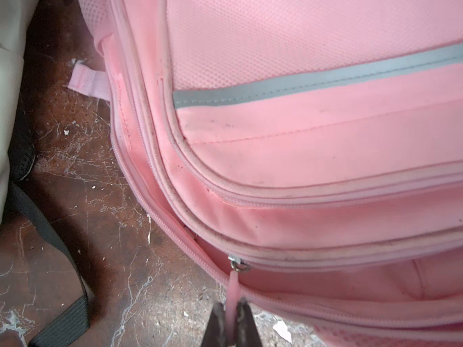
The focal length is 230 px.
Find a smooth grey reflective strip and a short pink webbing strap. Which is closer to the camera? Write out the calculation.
Smooth grey reflective strip: pixel (454, 51), depth: about 11.4 cm
Short pink webbing strap: pixel (89, 81), depth: about 23.4 cm
Comparison: 11.4 < 23.4
Closer: smooth grey reflective strip
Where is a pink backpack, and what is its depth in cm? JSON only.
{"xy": [338, 115], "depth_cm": 11.8}
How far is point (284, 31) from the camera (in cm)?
12.4
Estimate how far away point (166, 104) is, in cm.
12.6
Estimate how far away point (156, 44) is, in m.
0.134
